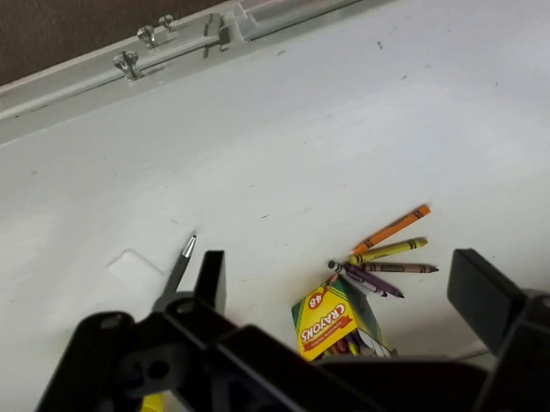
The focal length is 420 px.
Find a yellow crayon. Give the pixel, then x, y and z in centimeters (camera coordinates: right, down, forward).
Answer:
(388, 249), at (12.3, 4.8, 46.0)

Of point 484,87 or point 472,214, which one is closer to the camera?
point 484,87

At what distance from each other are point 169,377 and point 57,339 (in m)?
0.441

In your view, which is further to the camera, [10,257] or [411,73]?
[10,257]

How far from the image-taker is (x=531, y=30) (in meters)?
0.370

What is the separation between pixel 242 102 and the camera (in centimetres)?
36.9

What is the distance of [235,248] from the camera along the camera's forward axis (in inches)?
17.42

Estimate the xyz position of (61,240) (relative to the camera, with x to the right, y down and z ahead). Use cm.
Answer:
(-21.4, 3.4, 41.4)

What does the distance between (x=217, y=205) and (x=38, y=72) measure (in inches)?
41.86

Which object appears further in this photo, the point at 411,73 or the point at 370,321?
the point at 370,321

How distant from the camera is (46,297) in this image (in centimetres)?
44.6

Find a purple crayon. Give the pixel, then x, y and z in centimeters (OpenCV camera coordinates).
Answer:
(375, 280), at (11.4, 8.4, 48.0)

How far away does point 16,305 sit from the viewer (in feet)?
1.469

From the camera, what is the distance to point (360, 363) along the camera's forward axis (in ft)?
0.318

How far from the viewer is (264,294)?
479 mm

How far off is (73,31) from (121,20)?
137mm

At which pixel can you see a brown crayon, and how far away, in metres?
(401,268), 0.475 metres

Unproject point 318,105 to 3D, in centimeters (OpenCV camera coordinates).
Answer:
(3.9, -9.0, 37.9)

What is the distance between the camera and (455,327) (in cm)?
54.4
